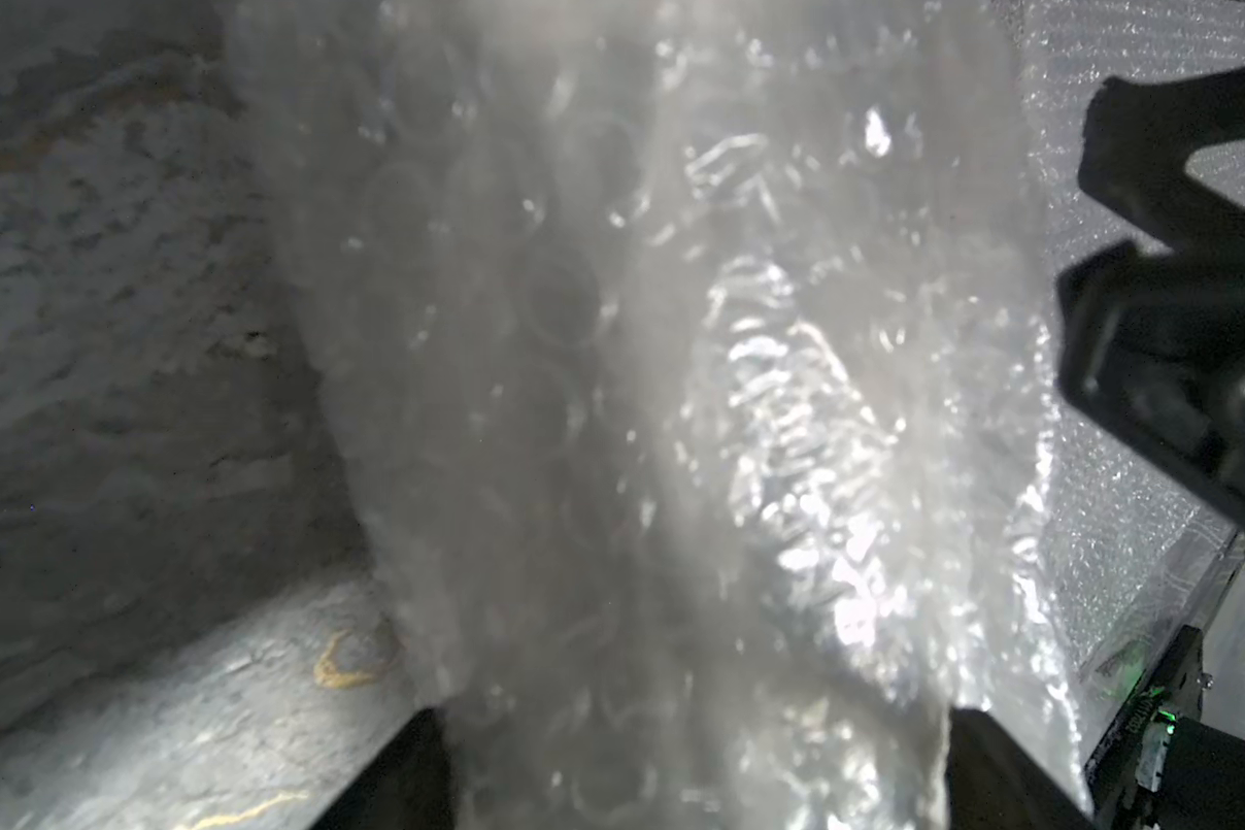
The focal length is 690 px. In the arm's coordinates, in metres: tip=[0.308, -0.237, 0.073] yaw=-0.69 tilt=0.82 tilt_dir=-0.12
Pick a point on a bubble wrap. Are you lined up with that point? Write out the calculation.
Bubble wrap: at (624, 58)
Where the gripper would land if lowered vertically: (513, 625)
Offset right in the image ≈ -0.020 m (measured in the arm's xy plane; from this camera angle, the point appears right of the landing spot)
Offset up in the image ≈ 0.082 m
Image right, in the arm's axes = (cos(yaw), sin(yaw)) = (cos(-0.69), sin(-0.69)) = (0.771, -0.637)
Image up, in the arm's axes = (-sin(yaw), cos(yaw)) = (0.637, 0.771)
Move = offset right × image right + offset up × image up = -0.020 × (0.771, -0.637) + 0.082 × (0.637, 0.771) = (0.037, 0.076) m
New position = tip + move = (0.308, -0.237) + (0.037, 0.076) = (0.345, -0.161) m
Length of the move = √(0.037² + 0.076²) = 0.085 m
Lined up (within 0.02 m)? 0.085 ≥ 0.02, so no
